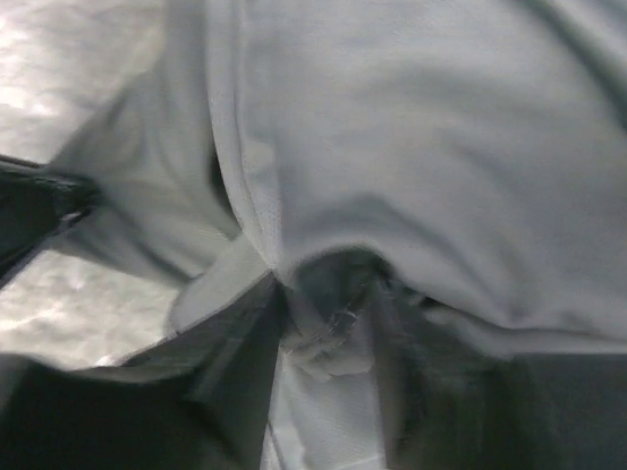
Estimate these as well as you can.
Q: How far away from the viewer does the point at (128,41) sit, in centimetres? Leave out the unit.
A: 17.6
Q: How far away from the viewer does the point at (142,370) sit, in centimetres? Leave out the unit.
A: 6.7
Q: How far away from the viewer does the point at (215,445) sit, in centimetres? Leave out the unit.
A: 6.8
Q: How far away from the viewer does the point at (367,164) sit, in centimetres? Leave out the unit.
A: 15.1
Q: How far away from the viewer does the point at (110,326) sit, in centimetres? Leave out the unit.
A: 22.1
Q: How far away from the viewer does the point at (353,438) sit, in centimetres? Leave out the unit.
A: 15.4
